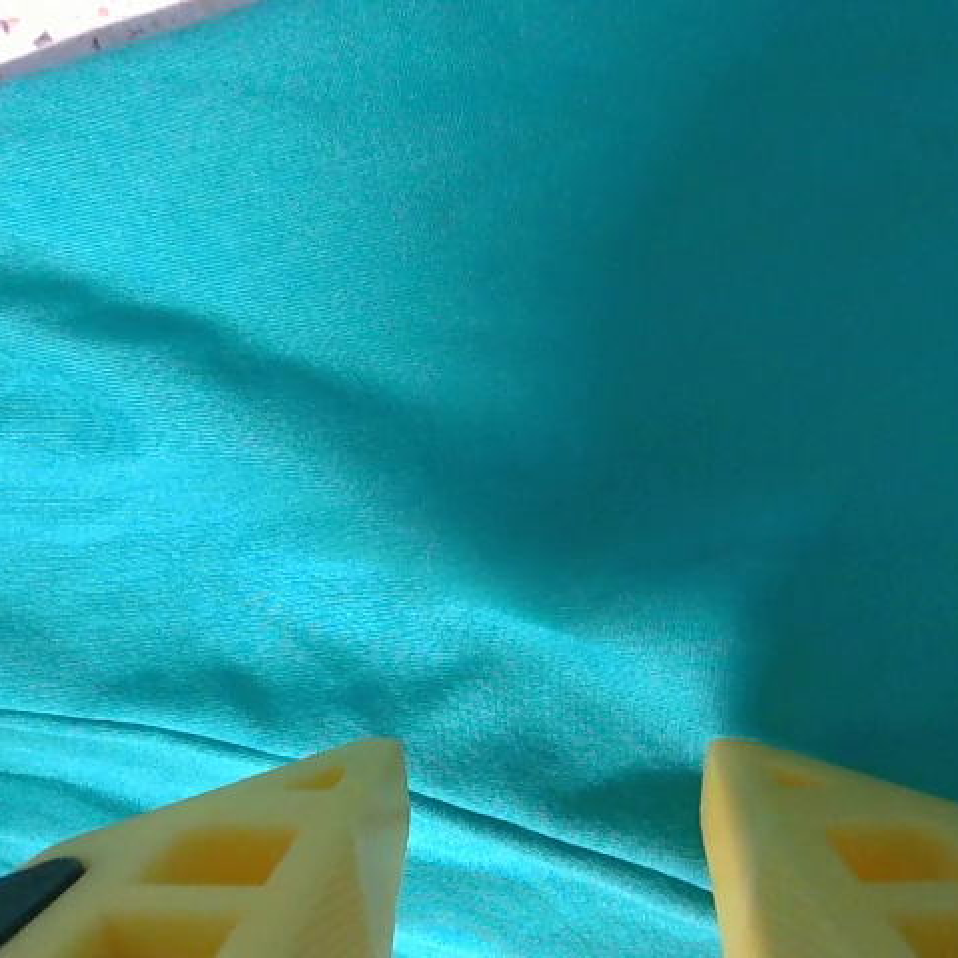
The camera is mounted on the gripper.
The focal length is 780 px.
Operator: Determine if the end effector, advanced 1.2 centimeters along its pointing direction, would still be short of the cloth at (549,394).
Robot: yes
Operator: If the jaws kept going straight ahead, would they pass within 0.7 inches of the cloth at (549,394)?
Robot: no
